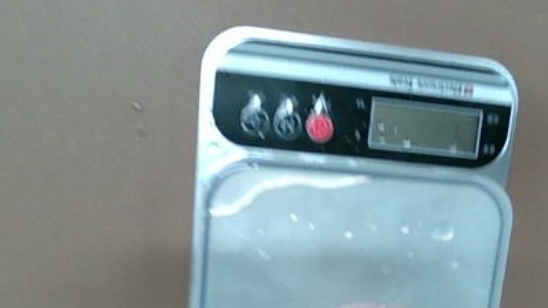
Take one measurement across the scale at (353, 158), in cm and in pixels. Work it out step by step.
Real size ≈ 14.7 cm
Edge pixels: (194, 234), (505, 250)
Size in pixels = √((505 − 194)² + (250 − 234)²) = 311 px
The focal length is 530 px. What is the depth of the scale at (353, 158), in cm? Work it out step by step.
Depth = focal length × real size / size in pixels = 530 × 14.7 / 311 = 25.1 cm
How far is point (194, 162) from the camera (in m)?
0.257
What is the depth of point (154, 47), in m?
0.245
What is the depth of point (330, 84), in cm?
23.6
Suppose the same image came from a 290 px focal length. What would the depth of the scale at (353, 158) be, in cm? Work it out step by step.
Depth = focal length × real size / size in pixels = 290 × 14.7 / 311 = 13.7 cm
